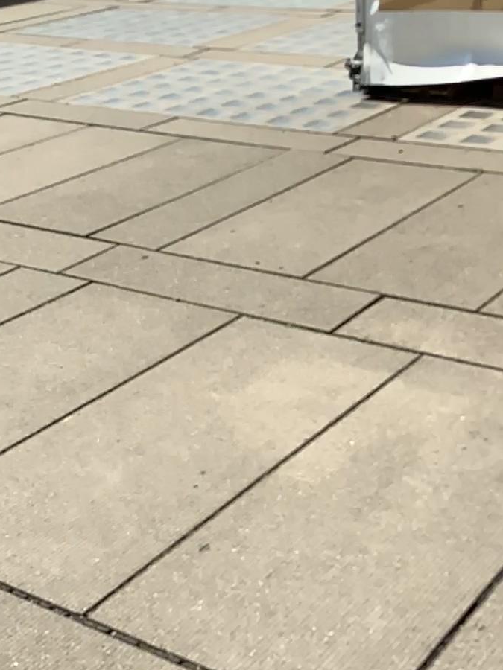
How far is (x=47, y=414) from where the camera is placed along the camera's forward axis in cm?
367

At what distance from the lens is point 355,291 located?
450 cm

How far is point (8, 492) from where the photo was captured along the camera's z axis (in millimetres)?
3246

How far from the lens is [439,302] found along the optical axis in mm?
4377

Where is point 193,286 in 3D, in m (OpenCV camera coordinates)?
(-0.23, -0.19, 4.65)

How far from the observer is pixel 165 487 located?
10.6 ft

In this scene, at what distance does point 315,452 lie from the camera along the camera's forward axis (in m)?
3.36

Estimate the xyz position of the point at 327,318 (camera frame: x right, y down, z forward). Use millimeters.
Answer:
(272, -56, 4251)

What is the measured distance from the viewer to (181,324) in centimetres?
428

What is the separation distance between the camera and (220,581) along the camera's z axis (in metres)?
2.81

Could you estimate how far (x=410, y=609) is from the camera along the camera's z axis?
265 centimetres
